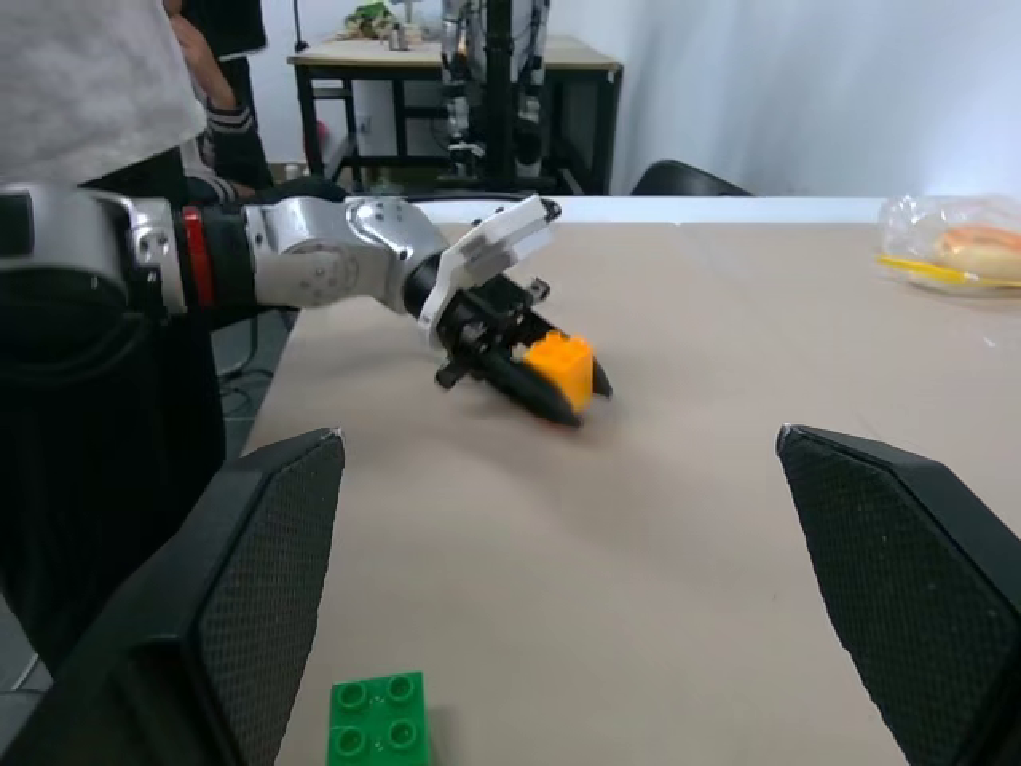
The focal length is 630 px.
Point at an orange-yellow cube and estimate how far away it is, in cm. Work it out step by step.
Location: (562, 358)
Opposite edges: (543, 340), (592, 388)
Size in pixels = √((592 - 543)² + (388 - 340)²) = 69 px
Physical size ≈ 4.3 cm
Depth = focal length × physical size / size in pixels = 630 × 4.3 / 69 = 39.3 cm
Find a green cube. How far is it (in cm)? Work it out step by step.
Location: (377, 714)
Opposite edges: (331, 718), (425, 718)
Size in pixels = 425 - 331 = 94 px
Physical size ≈ 3.0 cm
Depth = focal length × physical size / size in pixels = 630 × 3.0 / 94 = 20.1 cm
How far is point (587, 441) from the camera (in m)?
0.372
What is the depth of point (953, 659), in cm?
6.4
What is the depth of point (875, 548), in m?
0.077
